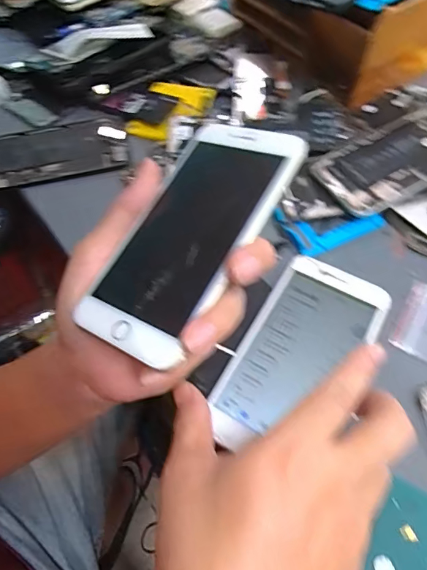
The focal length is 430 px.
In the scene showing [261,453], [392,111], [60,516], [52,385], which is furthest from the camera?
[60,516]

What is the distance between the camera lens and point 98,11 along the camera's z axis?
0.508m

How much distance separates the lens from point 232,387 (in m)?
0.284

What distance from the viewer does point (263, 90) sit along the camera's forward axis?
445mm

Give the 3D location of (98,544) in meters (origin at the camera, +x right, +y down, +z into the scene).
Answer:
(-0.137, 0.308, 0.524)

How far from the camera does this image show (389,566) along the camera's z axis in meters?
0.236

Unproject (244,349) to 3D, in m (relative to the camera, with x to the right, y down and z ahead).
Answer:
(0.022, 0.044, 0.298)

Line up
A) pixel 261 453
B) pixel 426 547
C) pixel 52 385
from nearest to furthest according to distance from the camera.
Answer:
pixel 261 453 < pixel 426 547 < pixel 52 385

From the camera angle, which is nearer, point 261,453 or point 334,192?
point 261,453

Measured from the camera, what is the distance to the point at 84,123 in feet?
1.488

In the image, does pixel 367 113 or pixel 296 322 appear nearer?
pixel 296 322

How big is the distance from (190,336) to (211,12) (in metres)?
0.487

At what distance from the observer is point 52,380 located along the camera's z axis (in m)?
0.284

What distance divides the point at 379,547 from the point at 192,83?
44.7 cm

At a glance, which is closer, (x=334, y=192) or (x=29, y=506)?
(x=334, y=192)

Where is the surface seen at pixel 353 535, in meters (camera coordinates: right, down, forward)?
(0.064, 0.114, 0.200)

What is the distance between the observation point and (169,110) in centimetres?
44.1

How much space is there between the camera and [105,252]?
256 mm

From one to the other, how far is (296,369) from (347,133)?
259mm

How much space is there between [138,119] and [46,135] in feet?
0.314

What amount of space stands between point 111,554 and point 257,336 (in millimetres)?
752

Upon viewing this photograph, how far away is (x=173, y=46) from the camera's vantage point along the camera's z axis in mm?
483

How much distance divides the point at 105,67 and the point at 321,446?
1.403 feet
